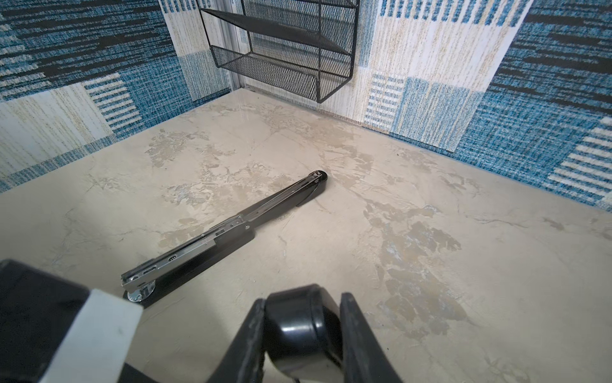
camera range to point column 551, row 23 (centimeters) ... 28.7
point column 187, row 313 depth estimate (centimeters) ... 23.2
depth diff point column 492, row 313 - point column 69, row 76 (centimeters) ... -19.8
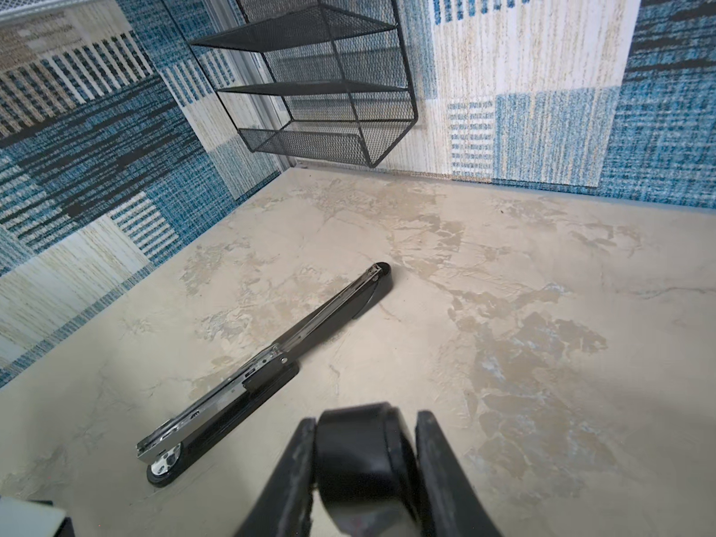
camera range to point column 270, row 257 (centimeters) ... 47.1
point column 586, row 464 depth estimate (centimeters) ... 19.3
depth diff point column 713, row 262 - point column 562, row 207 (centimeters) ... -9.9
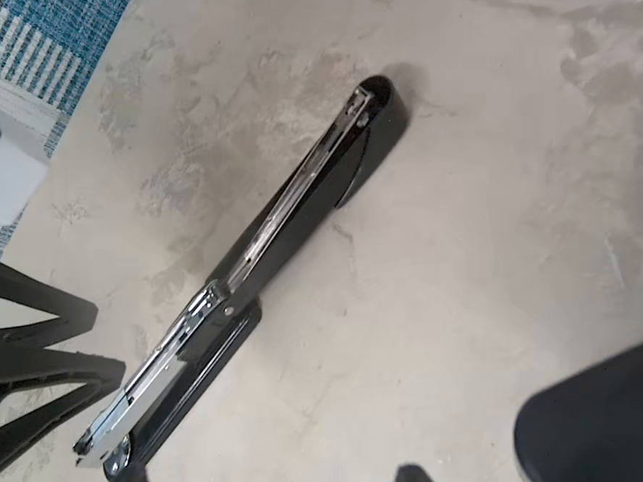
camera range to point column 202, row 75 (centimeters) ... 40.7
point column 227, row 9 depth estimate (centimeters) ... 41.6
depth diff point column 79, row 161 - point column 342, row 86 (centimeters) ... 19.5
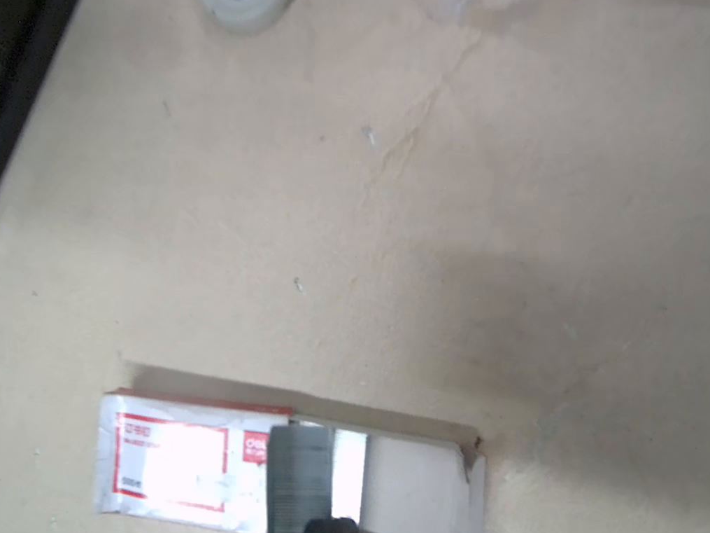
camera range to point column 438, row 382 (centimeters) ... 15.4
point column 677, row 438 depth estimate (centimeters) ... 14.2
